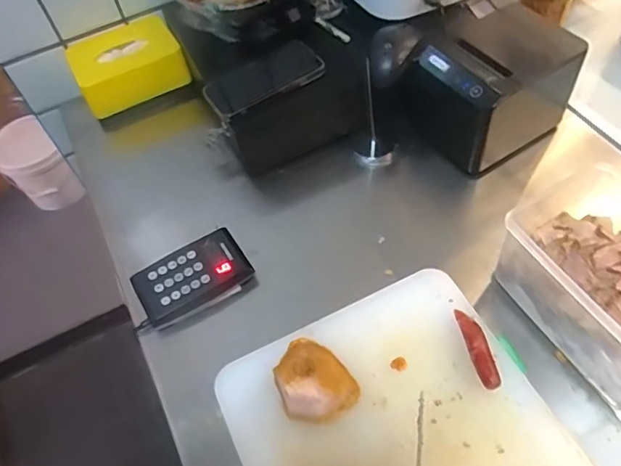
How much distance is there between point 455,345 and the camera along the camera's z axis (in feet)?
1.739

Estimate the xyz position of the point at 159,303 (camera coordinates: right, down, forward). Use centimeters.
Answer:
(-17.1, 8.0, 60.1)

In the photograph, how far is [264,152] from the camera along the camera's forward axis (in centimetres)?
70.5

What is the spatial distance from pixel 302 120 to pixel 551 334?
1.295ft

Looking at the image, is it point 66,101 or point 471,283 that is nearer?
point 471,283

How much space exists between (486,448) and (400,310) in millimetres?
153

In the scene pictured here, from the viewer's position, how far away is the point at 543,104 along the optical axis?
25.46 inches

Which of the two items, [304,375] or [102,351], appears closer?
[304,375]

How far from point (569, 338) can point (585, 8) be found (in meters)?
0.615

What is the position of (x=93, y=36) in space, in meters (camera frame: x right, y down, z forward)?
(-0.348, -0.315, 0.848)

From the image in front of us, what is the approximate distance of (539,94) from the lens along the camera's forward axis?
0.619 metres

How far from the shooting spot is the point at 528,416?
48.8cm

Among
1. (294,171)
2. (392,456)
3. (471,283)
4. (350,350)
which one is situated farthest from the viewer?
(294,171)

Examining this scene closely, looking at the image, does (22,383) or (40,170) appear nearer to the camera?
(22,383)

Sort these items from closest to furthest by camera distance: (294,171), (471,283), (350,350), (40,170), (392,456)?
(392,456), (350,350), (471,283), (294,171), (40,170)

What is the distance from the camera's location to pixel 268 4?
2.361ft

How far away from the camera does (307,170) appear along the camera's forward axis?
2.410 feet

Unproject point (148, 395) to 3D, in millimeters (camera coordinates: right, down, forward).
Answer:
(-436, 438, 1420)

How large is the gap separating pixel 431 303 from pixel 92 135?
0.716m

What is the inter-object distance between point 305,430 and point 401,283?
183 mm

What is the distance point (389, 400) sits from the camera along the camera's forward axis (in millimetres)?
507

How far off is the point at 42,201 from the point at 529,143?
2122mm

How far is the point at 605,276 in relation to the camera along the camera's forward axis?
0.486 m
